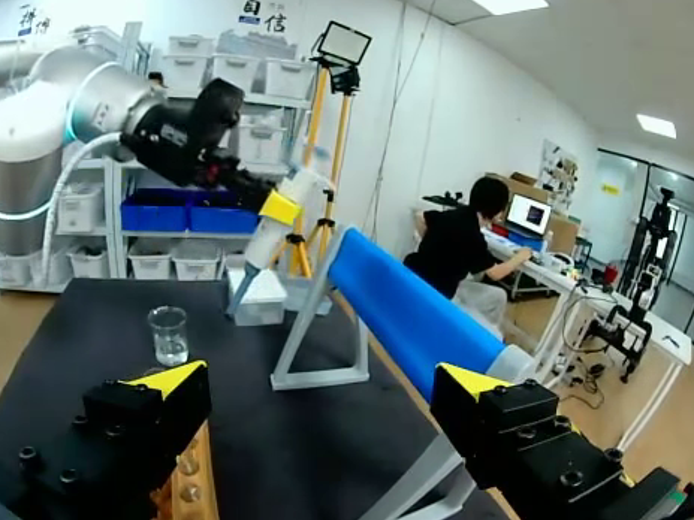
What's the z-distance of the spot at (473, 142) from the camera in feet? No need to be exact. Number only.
10

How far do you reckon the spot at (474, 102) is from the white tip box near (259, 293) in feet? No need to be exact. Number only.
10

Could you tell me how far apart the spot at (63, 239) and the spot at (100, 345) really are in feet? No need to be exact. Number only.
7

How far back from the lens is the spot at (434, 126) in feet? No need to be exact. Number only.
9

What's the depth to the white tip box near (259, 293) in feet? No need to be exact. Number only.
2

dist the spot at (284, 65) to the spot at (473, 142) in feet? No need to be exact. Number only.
7

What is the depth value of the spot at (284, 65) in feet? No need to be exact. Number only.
5

